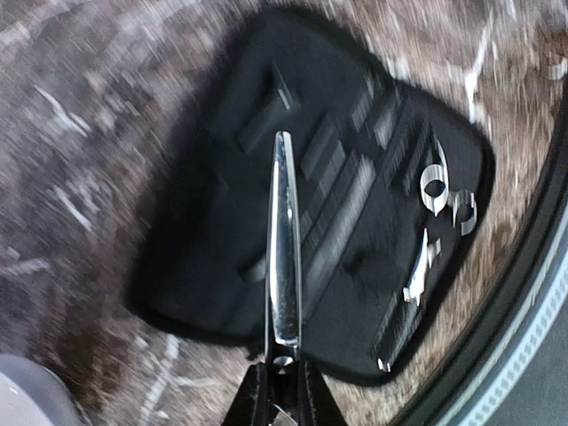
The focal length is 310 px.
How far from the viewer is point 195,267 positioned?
172 mm

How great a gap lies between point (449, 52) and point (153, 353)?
1.108 ft

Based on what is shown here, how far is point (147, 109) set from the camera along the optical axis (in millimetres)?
192

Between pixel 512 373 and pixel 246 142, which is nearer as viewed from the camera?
pixel 246 142

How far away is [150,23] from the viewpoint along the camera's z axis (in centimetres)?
18.8

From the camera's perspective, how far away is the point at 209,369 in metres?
0.205

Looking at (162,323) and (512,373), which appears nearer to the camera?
(162,323)

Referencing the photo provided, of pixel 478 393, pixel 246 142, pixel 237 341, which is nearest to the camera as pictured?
pixel 246 142

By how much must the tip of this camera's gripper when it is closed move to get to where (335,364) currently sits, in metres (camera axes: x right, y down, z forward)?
(0.041, 0.055, 0.108)

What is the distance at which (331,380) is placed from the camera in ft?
0.690

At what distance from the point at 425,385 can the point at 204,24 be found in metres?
0.345

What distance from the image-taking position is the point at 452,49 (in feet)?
0.661

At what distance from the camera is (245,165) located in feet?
0.544

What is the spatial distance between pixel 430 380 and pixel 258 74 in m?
0.274

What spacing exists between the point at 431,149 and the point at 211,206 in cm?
15.6

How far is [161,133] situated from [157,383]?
19.1 cm

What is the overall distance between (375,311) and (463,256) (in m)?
0.077

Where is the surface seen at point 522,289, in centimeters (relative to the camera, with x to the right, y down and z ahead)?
(23.2, 7.2, 21.6)

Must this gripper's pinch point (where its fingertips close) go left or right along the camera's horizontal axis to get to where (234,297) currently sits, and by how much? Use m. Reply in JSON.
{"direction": "left", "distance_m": 0.028}

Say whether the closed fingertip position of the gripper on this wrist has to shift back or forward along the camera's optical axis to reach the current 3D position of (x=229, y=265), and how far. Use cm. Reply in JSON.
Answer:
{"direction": "forward", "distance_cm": 8.7}

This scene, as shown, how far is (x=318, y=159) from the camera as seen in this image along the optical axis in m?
0.185

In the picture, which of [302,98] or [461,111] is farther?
[461,111]

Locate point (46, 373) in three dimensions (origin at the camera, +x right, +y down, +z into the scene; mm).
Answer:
(-192, 133, 179)

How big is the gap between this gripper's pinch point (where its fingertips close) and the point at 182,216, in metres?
0.103

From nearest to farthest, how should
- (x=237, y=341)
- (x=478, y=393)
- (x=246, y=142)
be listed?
1. (x=246, y=142)
2. (x=237, y=341)
3. (x=478, y=393)

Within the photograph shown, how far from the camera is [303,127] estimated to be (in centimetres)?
17.8

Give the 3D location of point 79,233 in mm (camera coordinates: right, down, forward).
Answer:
(-147, 15, 194)
